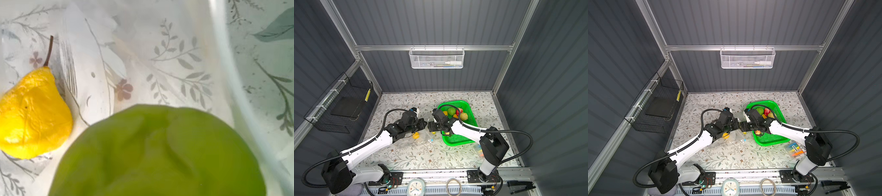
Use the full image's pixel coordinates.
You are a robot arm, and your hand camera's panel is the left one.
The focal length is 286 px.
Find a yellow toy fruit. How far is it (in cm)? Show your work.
Location: (30, 123)
Endpoints: (15, 84), (72, 131)
Size in pixels = sqrt((72 - 15)**2 + (131 - 84)**2) = 74 px
Real size ~ 5.3 cm
Distance from the camera = focal length * real size / size in pixels = 286 * 5.3 / 74 = 20.5 cm
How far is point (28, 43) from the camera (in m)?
0.265
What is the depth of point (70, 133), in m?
0.233
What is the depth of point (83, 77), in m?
0.237
